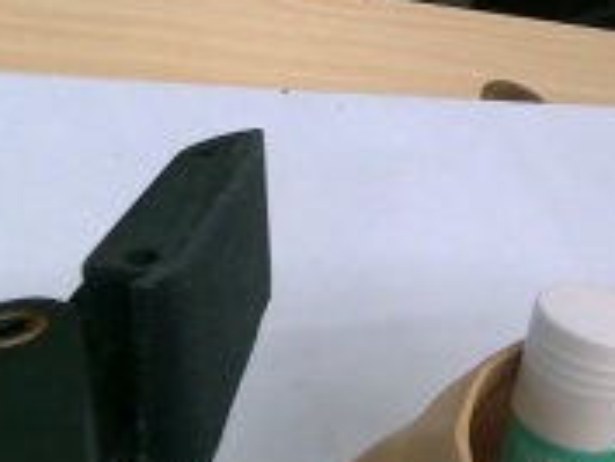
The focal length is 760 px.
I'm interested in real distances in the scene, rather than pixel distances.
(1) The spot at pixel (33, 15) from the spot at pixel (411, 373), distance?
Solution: 20 cm.
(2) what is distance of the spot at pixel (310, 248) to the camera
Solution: 26 cm.
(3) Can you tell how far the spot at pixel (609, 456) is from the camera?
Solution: 14 cm.
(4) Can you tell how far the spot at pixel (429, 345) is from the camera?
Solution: 25 cm.
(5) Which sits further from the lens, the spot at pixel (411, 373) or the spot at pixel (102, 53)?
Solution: The spot at pixel (102, 53).
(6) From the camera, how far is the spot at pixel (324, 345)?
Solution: 24 cm.
